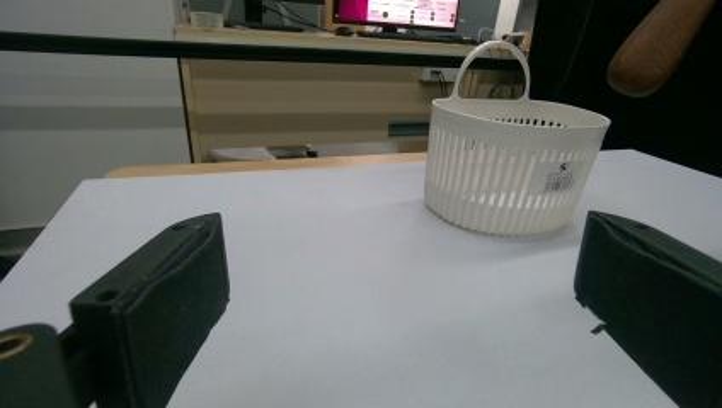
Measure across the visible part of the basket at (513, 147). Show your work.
True size: about 14.4 cm
Edges: (431, 113), (586, 176)
Size in the image = sqrt((586 - 431)^2 + (176 - 113)^2) = 167 px
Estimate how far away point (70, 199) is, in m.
0.34
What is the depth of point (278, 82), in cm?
137.3
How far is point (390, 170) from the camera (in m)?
0.46
